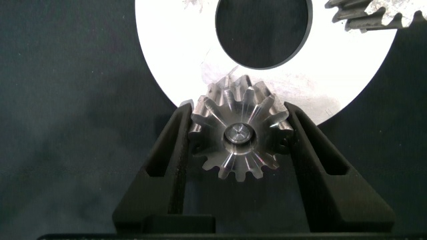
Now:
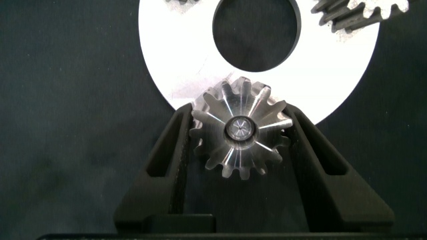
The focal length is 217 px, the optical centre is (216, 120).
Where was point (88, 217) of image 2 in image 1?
[92, 206]
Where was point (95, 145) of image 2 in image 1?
[96, 144]
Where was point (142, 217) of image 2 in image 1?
on the gripper
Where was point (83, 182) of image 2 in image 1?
[85, 176]
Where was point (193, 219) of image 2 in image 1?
on the gripper
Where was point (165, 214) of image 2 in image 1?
on the gripper
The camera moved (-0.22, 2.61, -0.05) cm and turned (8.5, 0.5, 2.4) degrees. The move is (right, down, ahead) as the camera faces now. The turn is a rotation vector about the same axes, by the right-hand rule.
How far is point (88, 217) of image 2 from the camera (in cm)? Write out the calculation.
Same point in image 1: (92, 206)
Lens distortion: small
Without the rotation = (92, 206) rotated by (-8.5, -0.5, -2.4) degrees = (85, 252)
Shift in y = 252 - 217 = 35 px
Pixels from centre = 252 - 120 = 132 px
Depth = (focal length * move down - pixels from centre * move ahead) / shift = (217 * 2.61 - 132 * (-0.05)) / 35 = (566.37 - (-6.6)) / 35 = 572.97 / 35 = 16.4 cm
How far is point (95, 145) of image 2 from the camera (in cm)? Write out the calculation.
Same point in image 1: (96, 144)
Lens distortion: small
Without the rotation = (96, 144) rotated by (-8.5, -0.5, -2.4) degrees = (92, 183)
Shift in y = 183 - 145 = 38 px
Pixels from centre = 183 - 120 = 63 px
Depth = (focal length * move down - pixels from centre * move ahead) / shift = (217 * 2.61 - 63 * (-0.05)) / 38 = (566.37 - (-3.15)) / 38 = 569.52 / 38 = 15.0 cm
